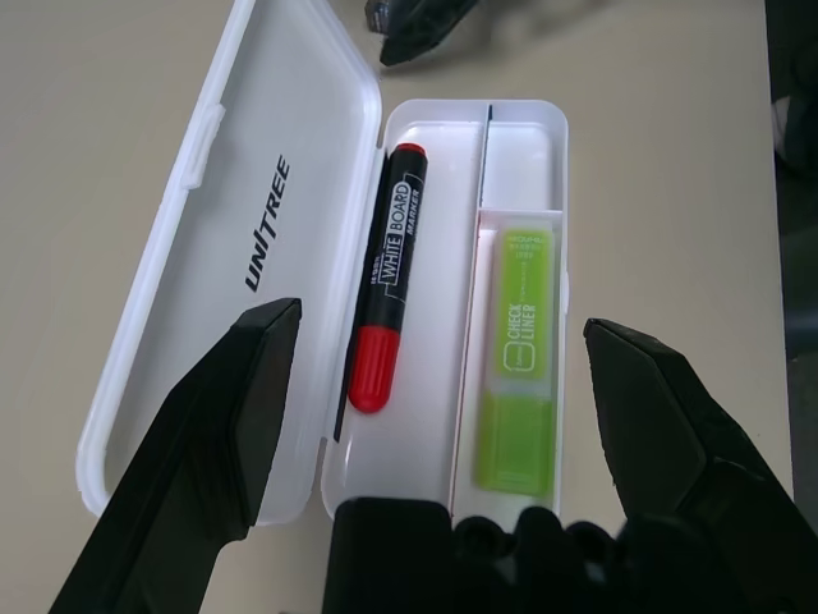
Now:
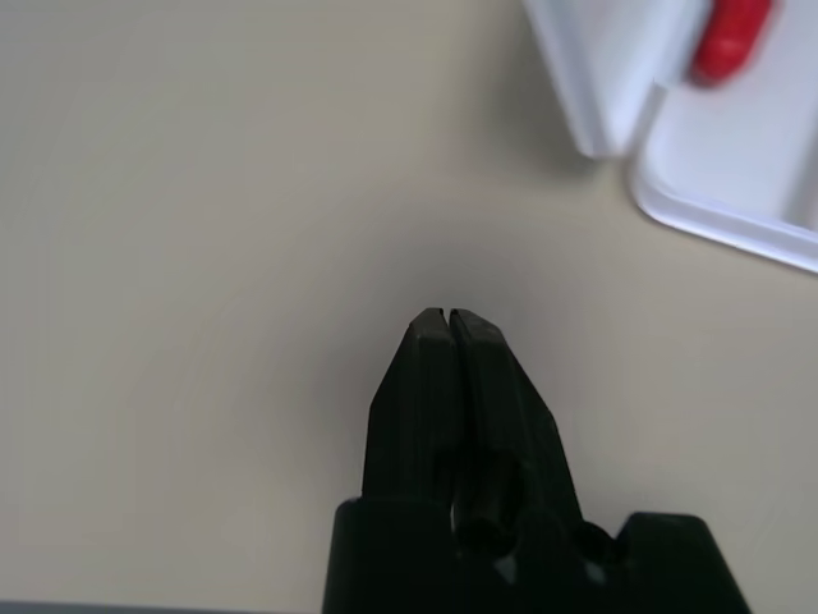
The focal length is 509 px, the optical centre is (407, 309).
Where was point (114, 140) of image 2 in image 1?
out of view
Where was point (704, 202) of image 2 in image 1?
hidden
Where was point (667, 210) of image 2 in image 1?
hidden
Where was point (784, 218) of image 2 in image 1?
hidden
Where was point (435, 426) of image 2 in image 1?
on the gripper
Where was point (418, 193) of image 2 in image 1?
hidden
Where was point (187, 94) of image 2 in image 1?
out of view
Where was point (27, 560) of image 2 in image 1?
out of view
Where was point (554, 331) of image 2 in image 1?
out of view
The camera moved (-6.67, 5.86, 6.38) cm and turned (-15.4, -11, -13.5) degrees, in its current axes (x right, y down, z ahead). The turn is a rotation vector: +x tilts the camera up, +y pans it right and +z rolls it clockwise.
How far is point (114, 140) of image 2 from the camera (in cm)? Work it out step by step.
Match in image 1: out of view, so can't triangulate
Depth by eye ≈ 20.4 cm
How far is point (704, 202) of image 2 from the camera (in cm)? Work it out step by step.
Match in image 1: hidden, so can't triangulate
Depth by eye ≈ 13.5 cm
